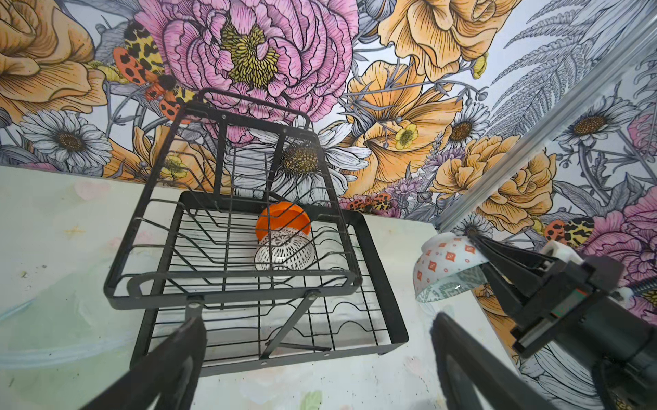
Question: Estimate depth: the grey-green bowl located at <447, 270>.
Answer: About 258 mm.

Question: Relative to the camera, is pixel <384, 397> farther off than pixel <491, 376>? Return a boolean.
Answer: True

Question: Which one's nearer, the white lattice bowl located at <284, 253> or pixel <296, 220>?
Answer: The white lattice bowl located at <284, 253>.

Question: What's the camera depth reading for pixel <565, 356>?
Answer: About 517 mm.

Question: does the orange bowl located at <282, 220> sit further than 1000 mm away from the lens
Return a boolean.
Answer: False

